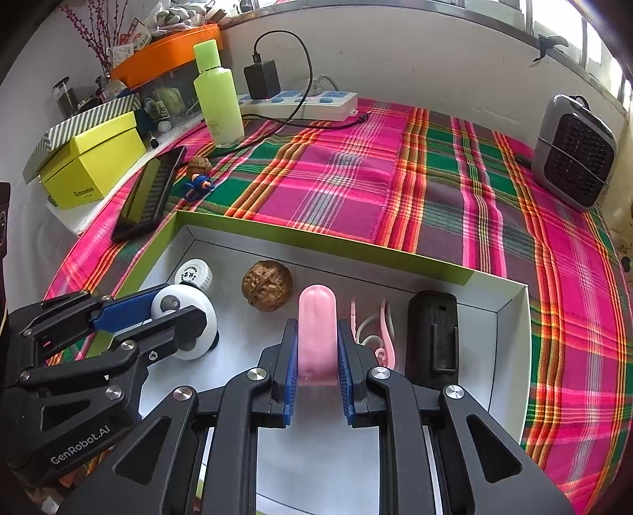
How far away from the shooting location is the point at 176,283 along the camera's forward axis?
0.465ft

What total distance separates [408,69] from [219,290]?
0.48 meters

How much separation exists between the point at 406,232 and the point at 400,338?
0.261ft

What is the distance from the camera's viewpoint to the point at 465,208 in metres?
0.18

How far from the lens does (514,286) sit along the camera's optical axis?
100 millimetres

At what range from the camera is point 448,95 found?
32.6 cm

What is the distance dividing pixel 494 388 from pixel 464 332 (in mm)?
41

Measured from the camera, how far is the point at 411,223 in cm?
17.4

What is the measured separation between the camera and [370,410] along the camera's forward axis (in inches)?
2.58

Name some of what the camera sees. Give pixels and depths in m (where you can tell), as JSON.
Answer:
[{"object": "pink rounded case", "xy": [317, 329], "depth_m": 0.106}, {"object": "yellow box", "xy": [93, 163]}, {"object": "pink clip", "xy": [376, 329], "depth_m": 0.130}]

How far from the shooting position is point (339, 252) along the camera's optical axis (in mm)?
134

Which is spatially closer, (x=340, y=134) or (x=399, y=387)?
(x=399, y=387)

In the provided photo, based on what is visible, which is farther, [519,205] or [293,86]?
[293,86]

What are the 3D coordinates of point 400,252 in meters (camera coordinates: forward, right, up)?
(0.118, 0.044, 0.007)

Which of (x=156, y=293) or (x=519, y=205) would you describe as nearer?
(x=156, y=293)

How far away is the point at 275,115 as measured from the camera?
0.31 metres

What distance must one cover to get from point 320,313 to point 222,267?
92 mm

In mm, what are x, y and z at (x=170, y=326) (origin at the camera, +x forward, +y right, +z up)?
(102, -71, -30)
